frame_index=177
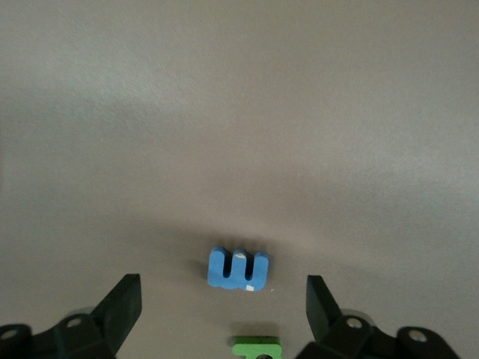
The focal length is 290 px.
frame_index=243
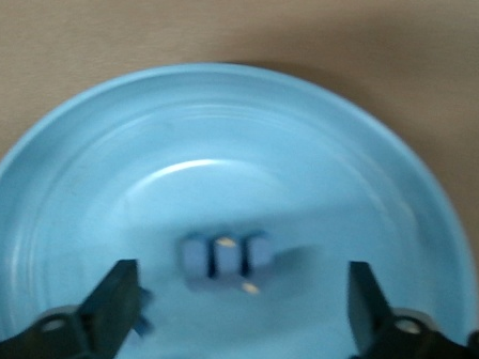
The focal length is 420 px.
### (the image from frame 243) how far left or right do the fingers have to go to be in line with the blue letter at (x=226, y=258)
Left: 7 mm.

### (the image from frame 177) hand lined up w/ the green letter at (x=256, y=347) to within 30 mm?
No.

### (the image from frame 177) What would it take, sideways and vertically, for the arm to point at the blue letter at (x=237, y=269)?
Right: 8 mm; up: 7 mm.

